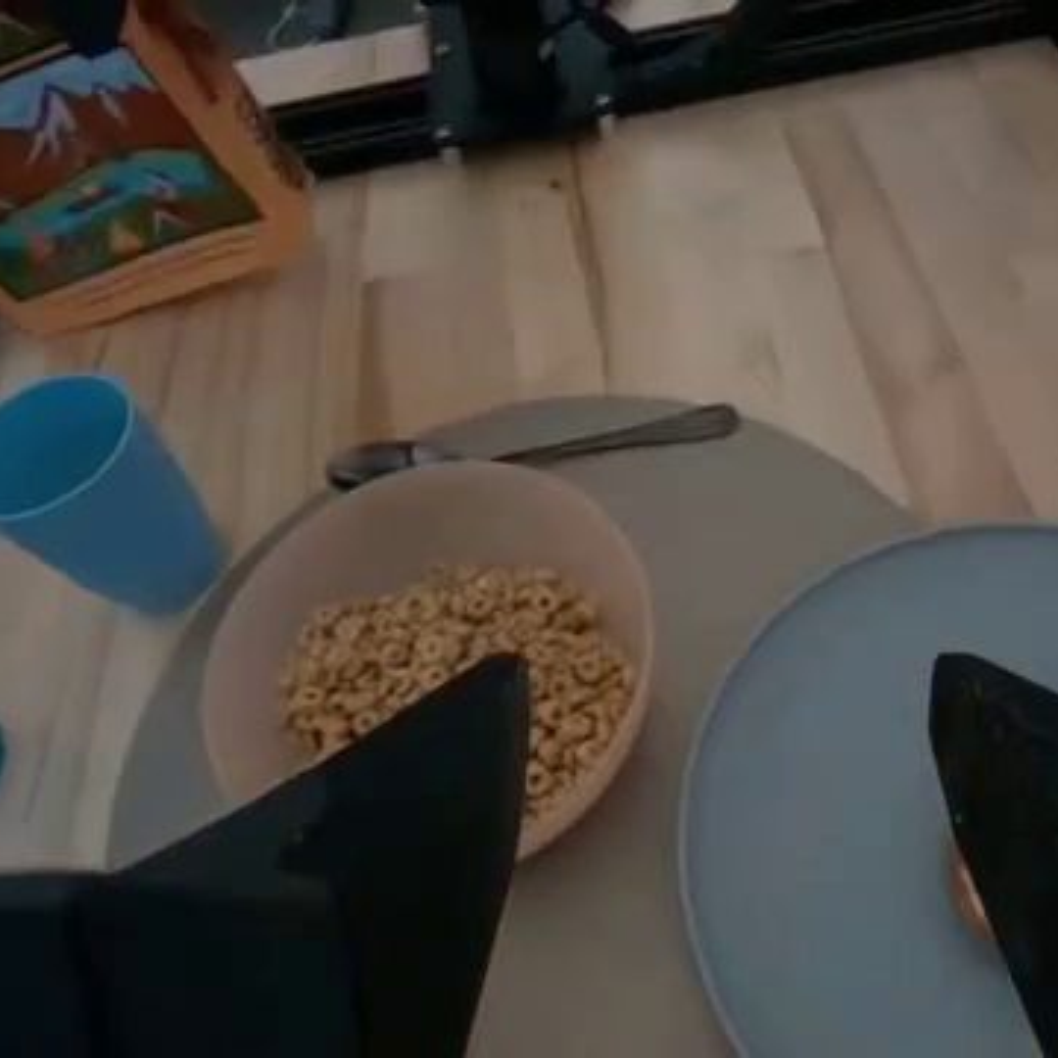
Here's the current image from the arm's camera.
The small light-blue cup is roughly 6.8 centimetres across.
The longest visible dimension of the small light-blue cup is 11.8 centimetres.
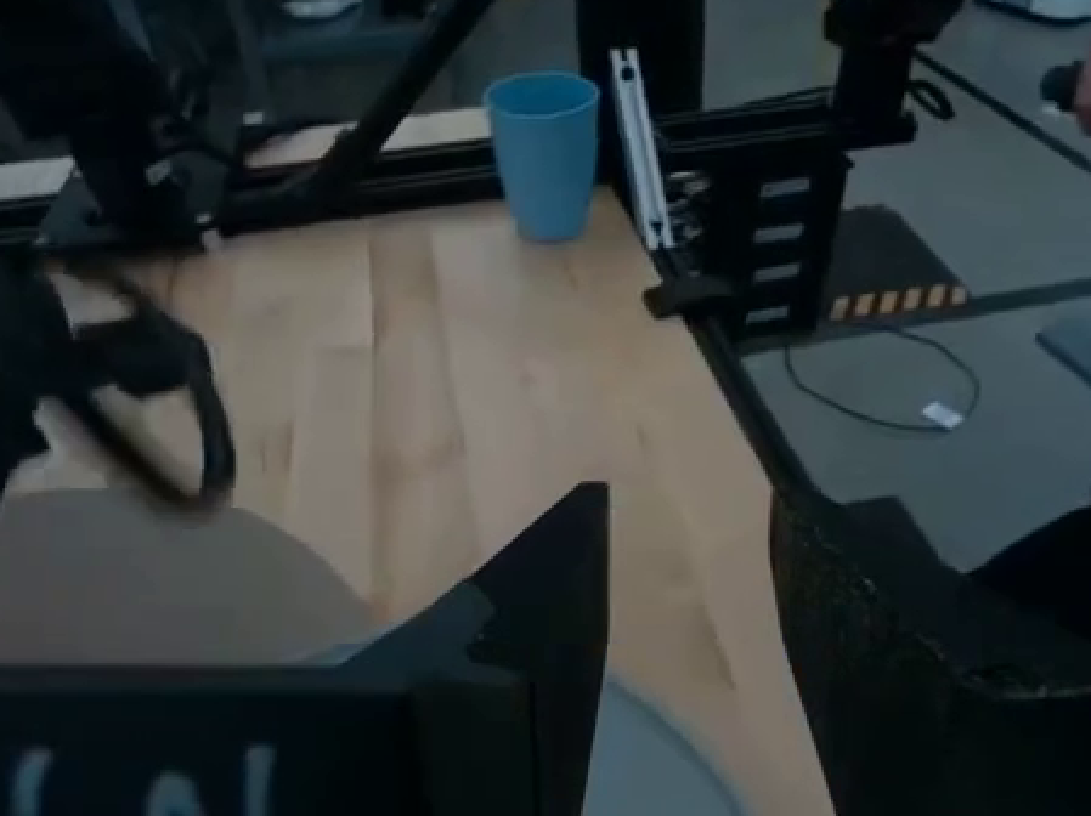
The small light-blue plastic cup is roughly 7.1 centimetres across.
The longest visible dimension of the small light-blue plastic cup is 12.0 centimetres.
